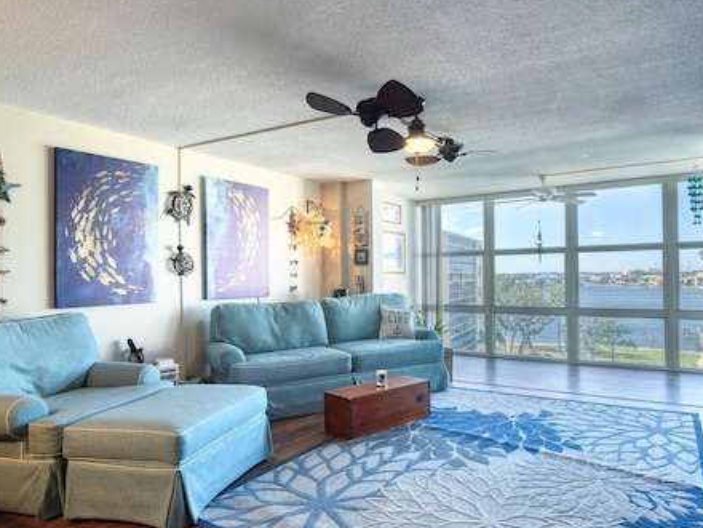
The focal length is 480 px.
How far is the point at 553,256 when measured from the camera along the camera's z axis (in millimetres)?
6471

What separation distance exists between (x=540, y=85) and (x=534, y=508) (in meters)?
2.52

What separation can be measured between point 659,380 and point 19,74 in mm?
6228

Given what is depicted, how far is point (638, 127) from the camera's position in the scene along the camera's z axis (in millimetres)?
3901

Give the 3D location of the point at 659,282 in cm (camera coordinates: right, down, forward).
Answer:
(383, 23, 572)

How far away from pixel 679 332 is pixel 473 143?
3.61 m

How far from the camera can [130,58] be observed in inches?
111

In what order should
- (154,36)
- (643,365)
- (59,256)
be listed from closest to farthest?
(154,36)
(59,256)
(643,365)

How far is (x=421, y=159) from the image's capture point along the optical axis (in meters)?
3.92

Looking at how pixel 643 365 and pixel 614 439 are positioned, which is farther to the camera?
pixel 643 365

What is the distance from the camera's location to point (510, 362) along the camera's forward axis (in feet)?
21.2

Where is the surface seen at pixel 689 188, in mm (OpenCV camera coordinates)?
(3795, -849, 5197)

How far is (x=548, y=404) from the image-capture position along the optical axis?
4.23m

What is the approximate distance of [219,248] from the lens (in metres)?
5.06

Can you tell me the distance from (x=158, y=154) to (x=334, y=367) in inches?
98.5

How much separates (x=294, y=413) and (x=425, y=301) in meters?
3.68

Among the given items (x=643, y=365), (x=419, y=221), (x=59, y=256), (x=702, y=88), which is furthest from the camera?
(x=419, y=221)

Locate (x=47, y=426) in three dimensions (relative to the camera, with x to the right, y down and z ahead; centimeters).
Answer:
(-154, 83, 254)

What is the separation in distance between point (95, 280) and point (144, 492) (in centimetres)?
218

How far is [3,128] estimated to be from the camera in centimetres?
362

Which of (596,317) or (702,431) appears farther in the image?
(596,317)

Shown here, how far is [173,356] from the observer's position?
15.2 feet

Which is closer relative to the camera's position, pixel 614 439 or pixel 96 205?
pixel 614 439
